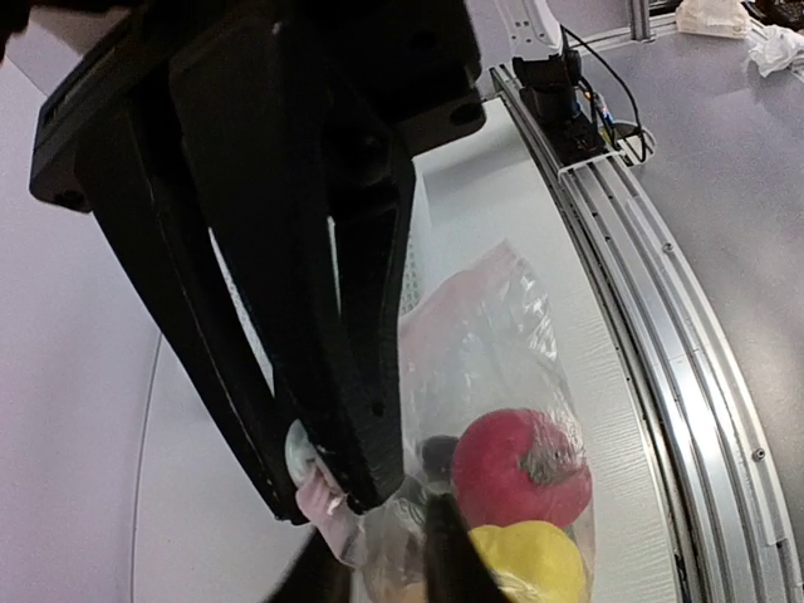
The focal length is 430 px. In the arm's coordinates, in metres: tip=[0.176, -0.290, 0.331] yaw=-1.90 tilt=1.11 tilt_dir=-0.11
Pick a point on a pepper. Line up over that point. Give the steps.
Pepper: pixel (530, 568)
Going straight down, the gripper lands at: (388, 514)
Offset right in the image ≈ 0.020 m
Offset up in the image ≈ -0.019 m
Image right, in the arm's axes = (cos(yaw), sin(yaw)) = (cos(-1.90), sin(-1.90)) = (-0.323, -0.946)
Image up, in the arm's axes = (-sin(yaw), cos(yaw)) = (0.946, -0.323)
Move = offset right × image right + offset up × image up = 0.020 × (-0.323, -0.946) + (-0.019) × (0.946, -0.323) = (-0.024, -0.013) m
Goal = tip + move = (0.176, -0.290) + (-0.024, -0.013) = (0.152, -0.303) m
Distance to move = √((-0.024)² + (-0.013)²) = 0.027 m
Lined up before the move (within 0.02 m)? 0.027 ≥ 0.02, so no
